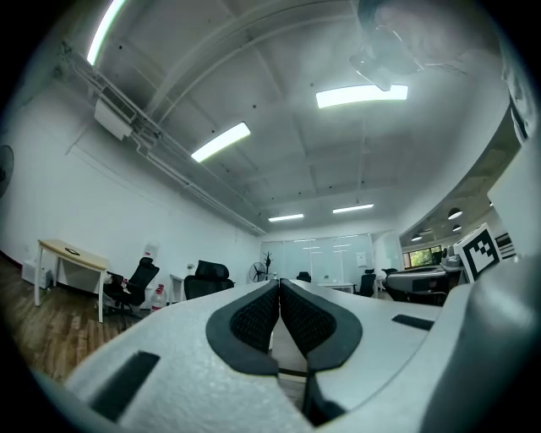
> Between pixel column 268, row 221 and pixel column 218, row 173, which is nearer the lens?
pixel column 218, row 173
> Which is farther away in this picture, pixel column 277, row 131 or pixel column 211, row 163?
pixel column 211, row 163
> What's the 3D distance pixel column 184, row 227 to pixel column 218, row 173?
1.82 meters
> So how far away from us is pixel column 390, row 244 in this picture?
3.43 meters
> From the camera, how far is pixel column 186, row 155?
2.40 meters
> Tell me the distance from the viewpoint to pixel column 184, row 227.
2.70 meters
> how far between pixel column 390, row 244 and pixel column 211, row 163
6.19 meters
